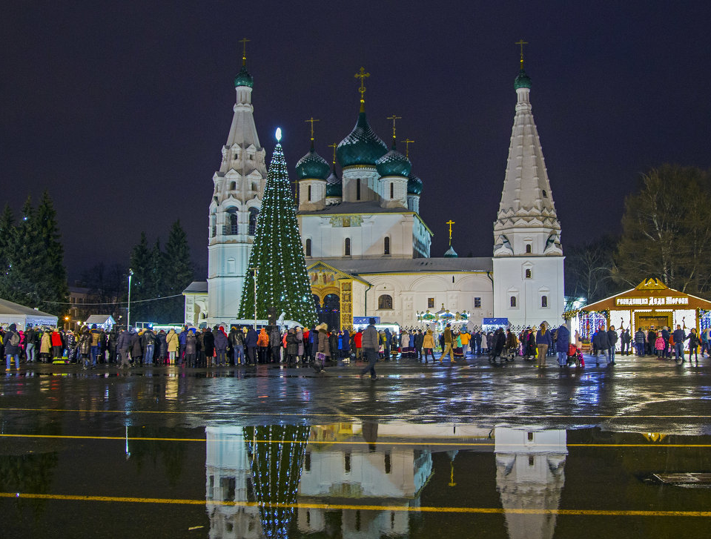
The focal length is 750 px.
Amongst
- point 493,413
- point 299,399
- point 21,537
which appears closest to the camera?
point 21,537

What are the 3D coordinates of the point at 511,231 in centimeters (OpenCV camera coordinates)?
(1195, -289, 5744)

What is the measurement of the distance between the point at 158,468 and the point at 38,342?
27.0 meters

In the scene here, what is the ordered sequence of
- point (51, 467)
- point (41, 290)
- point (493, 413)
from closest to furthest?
1. point (51, 467)
2. point (493, 413)
3. point (41, 290)

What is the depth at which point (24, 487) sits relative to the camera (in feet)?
21.8

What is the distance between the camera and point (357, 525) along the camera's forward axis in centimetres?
541

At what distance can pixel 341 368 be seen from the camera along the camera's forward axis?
24.7 metres

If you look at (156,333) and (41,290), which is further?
(41,290)

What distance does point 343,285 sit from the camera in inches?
2286

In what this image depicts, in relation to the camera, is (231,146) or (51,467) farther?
(231,146)

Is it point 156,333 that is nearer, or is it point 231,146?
point 156,333

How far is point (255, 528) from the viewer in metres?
5.39

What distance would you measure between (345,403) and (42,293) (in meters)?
49.1

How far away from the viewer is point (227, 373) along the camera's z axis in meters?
22.4

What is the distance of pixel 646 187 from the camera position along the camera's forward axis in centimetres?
4923

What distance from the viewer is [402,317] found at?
197 ft

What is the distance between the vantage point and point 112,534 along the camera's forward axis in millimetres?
5220

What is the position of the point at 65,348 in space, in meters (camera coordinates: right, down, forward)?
(-12.60, 3.45, 32.85)

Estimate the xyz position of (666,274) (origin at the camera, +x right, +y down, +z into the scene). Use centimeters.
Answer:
(1963, 33, 4746)

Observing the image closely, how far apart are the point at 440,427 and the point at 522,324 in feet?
157

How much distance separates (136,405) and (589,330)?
1225 inches

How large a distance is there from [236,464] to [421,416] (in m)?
4.47

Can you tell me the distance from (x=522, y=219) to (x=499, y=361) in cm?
2840
